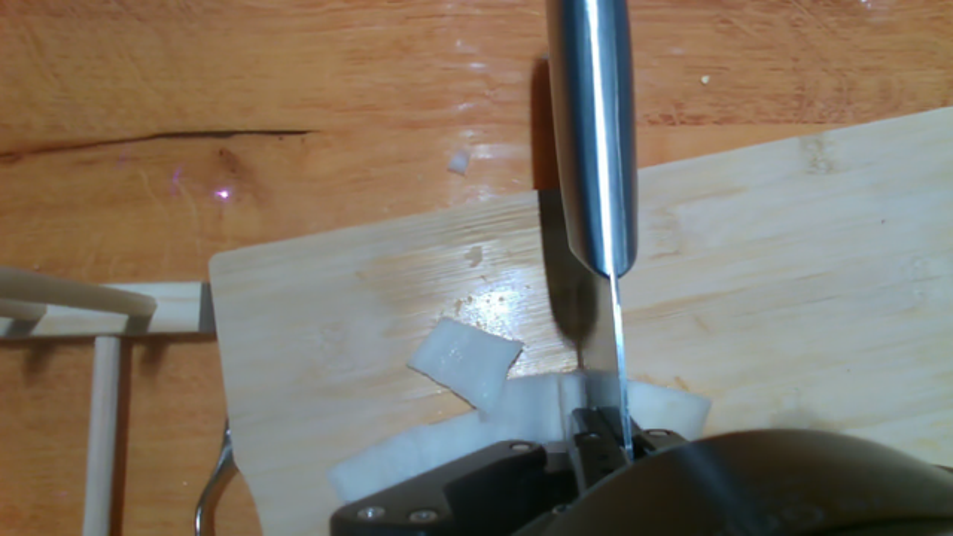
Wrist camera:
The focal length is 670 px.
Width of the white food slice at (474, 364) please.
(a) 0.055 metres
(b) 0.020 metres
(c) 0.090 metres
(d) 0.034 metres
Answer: d
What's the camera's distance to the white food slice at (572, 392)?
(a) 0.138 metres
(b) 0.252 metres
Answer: b
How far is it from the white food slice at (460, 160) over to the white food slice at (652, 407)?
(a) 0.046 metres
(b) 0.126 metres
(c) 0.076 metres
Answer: b
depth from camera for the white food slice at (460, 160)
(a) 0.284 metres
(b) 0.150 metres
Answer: a
